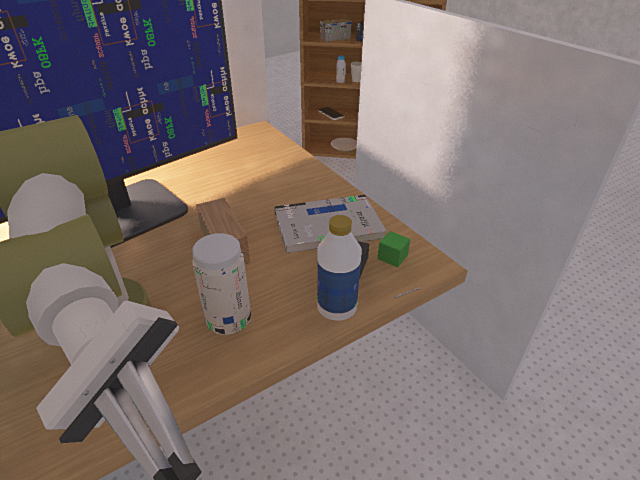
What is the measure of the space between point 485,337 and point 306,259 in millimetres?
750

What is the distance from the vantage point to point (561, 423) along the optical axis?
126.0 centimetres

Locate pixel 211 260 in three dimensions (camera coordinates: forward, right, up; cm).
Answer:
(56.3, -13.5, -2.6)

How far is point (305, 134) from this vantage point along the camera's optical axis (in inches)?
96.06

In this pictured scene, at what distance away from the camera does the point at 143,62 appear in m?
0.77

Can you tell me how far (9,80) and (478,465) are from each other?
129.1 centimetres

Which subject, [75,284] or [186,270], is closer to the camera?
[75,284]

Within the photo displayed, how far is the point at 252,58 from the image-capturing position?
3.676 ft

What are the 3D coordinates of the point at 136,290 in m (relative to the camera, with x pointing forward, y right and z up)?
(0.669, -0.272, -0.075)

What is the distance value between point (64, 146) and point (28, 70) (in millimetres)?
291

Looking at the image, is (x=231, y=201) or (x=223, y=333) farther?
(x=231, y=201)

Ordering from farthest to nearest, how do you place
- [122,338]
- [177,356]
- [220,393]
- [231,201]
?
[231,201]
[177,356]
[220,393]
[122,338]

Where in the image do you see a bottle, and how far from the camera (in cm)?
(338,270), 60.9 cm

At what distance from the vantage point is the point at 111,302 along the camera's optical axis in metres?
0.44

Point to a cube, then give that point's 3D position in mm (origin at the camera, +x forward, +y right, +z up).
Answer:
(393, 249), at (746, 122, -16)

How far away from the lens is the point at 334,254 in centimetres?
60.1

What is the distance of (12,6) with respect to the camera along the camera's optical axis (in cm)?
61.5

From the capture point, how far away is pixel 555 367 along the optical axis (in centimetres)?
140.6

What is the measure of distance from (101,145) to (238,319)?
0.41 meters
